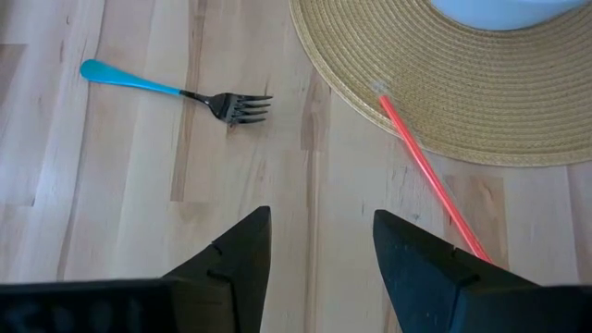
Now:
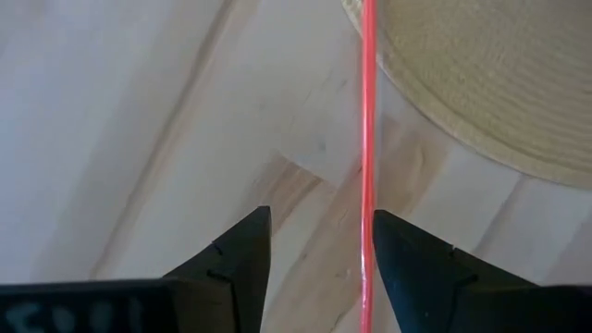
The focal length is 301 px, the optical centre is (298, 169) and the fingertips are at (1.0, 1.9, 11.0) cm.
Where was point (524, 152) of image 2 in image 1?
[555, 151]
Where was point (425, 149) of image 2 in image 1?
[486, 183]
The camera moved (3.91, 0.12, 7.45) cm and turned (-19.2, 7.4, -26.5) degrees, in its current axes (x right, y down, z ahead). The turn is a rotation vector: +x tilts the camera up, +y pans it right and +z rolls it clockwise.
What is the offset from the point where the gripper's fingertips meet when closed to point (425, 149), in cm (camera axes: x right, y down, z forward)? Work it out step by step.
Same point in image 1: (486, 183)
Lens distortion: small
With the camera's turn undone = (486, 183) rotated by (19.2, -7.4, 26.5) degrees = (434, 156)
Parallax in x = 434 - 425 = 9 px, too small to triangulate
Estimated depth ≈ 16.7 cm
Right of the camera = (x - centre x) * depth / focal length = (425 - 298) * 16.7 / 301 = 7.0 cm
Down from the camera = (y - centre y) * depth / focal length = (149 - 169) * 16.7 / 301 = -1.1 cm
Offset = (right, down, depth) - fingertips = (7.0, -1.1, 16.7) - (1.0, 1.9, 11.0) = (6.0, -3.0, 5.7) cm
Between the fingers? no
